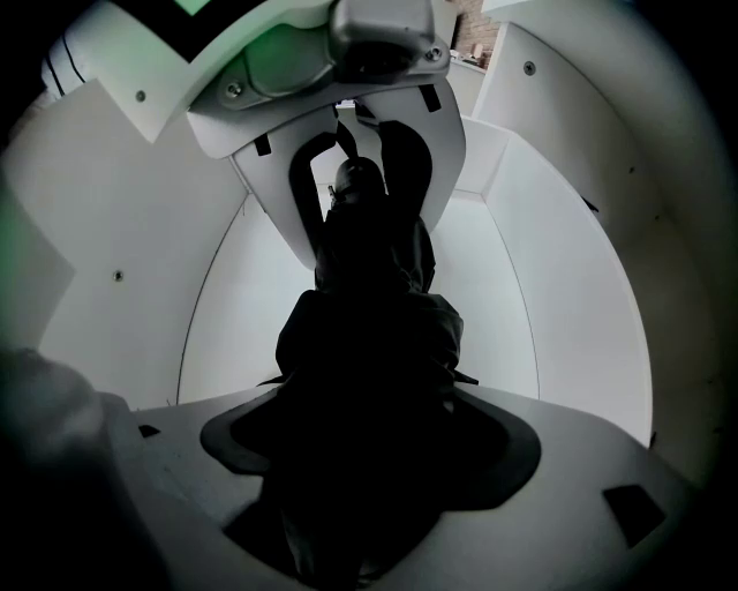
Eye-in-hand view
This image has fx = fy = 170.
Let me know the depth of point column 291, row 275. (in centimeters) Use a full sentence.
Point column 291, row 275 is at a depth of 13.9 cm.

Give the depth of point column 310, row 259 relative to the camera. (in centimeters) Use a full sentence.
Point column 310, row 259 sits 11.8 cm from the camera.

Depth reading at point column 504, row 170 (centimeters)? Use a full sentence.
From the look of it, point column 504, row 170 is 12.4 cm from the camera.

